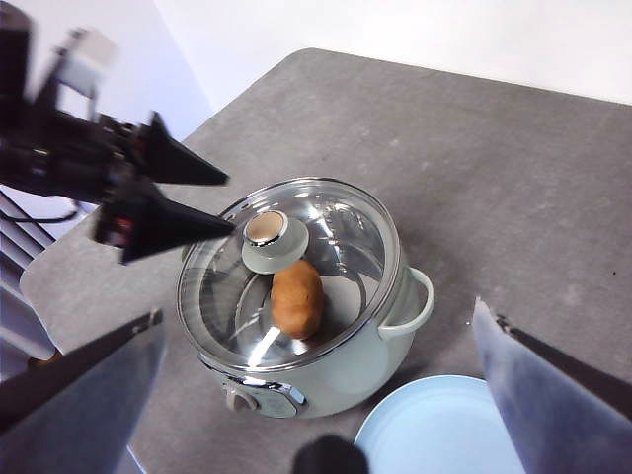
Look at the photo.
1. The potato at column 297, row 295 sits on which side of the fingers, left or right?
left
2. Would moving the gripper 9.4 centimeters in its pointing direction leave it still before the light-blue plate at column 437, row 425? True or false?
true
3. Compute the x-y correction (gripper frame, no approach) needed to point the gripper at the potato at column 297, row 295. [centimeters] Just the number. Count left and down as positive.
2.7, 15.7
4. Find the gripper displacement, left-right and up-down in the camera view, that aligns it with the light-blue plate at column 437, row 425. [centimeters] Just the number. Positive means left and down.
-11.4, 26.3
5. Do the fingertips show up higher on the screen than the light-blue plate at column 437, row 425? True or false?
true
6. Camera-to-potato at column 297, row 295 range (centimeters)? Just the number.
47.0
